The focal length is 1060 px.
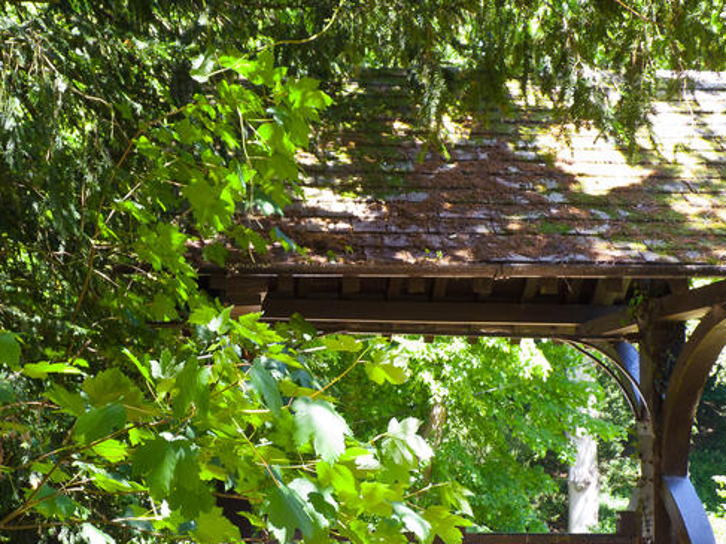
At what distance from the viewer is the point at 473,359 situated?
11.6 m

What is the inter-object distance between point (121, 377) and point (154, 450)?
0.31 metres

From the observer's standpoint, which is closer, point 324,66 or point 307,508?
point 307,508

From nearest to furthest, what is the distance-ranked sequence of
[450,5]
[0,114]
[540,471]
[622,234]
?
1. [0,114]
2. [450,5]
3. [622,234]
4. [540,471]

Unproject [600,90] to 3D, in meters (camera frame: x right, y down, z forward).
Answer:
(1.10, -0.84, 5.12)

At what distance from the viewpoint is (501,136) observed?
23.6 feet

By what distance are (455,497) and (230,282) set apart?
4.13m

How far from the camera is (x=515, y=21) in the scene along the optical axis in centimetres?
527

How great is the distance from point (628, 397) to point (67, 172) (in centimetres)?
516

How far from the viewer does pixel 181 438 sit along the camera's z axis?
156 centimetres

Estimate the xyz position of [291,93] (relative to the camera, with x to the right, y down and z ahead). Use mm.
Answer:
(-157, -387, 2330)

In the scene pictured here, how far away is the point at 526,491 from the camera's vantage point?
15279 mm

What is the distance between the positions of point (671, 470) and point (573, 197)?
2083 mm

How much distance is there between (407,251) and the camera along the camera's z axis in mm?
5893

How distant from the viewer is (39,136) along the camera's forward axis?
3.58m

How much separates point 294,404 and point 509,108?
160 inches

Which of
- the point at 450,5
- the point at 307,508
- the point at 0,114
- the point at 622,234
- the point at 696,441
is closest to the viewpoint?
the point at 307,508

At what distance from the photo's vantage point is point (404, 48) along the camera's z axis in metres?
5.18

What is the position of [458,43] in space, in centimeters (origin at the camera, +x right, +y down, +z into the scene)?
(49, -117, 562)

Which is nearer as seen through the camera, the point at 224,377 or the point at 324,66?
the point at 224,377

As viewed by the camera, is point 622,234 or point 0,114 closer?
point 0,114

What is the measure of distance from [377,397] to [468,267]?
722 cm

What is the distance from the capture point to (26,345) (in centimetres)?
354
